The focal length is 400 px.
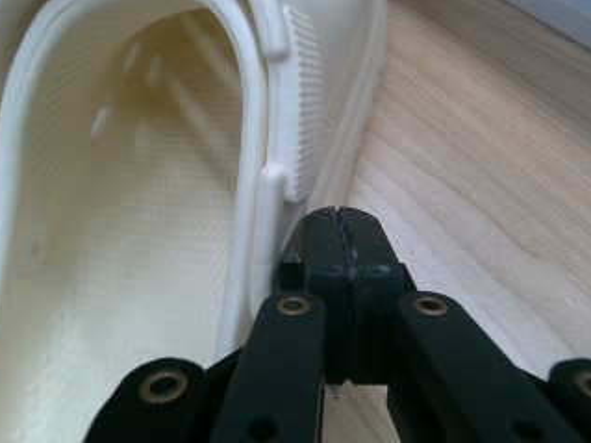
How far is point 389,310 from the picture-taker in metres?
0.077

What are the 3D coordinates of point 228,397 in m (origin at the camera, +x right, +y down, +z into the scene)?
(-0.009, 0.023, 0.052)

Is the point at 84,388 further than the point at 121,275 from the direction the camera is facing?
No

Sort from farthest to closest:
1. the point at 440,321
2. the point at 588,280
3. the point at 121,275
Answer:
1. the point at 121,275
2. the point at 588,280
3. the point at 440,321

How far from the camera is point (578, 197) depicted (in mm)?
145

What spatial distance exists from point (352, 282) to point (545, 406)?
0.121ft

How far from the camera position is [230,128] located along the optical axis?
7.26 inches

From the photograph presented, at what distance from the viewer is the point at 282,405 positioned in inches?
1.99

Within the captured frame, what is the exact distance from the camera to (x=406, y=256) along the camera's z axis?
0.488 ft

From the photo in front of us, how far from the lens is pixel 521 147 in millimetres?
156

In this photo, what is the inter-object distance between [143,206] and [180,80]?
0.209 feet

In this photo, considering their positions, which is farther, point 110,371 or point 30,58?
point 110,371

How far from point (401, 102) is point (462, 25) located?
0.052m

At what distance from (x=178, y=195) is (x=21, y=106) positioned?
0.077 metres

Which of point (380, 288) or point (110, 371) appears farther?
point (110, 371)

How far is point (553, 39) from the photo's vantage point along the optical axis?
17.2cm

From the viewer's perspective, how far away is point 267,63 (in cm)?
8.9

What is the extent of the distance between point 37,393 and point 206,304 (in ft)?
0.216

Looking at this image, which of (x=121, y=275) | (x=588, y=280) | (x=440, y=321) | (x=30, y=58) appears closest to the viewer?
(x=440, y=321)

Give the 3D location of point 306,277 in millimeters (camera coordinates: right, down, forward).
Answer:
(2, 11, 79)

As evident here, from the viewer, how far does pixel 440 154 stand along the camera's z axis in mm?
162

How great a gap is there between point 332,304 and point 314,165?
0.034m

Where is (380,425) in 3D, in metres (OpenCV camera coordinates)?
(0.028, 0.066, 0.130)
